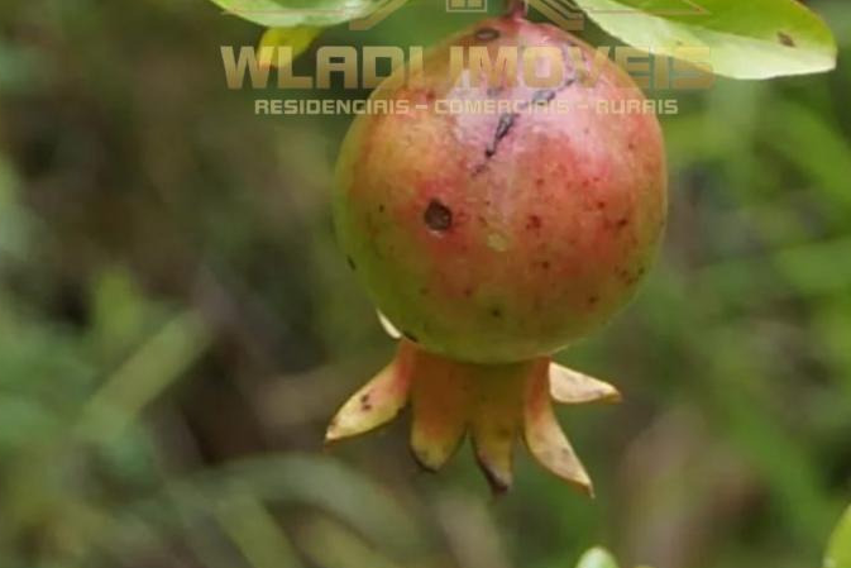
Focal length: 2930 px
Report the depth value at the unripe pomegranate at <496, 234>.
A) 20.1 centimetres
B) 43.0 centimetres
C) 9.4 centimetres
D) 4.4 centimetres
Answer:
B
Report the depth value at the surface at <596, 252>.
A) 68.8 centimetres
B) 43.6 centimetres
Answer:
B
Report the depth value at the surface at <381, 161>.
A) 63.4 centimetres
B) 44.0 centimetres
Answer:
B
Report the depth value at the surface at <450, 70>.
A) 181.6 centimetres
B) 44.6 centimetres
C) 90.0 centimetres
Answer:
B
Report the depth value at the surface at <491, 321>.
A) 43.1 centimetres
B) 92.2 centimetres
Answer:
A
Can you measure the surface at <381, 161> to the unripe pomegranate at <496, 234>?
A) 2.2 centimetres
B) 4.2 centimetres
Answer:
A
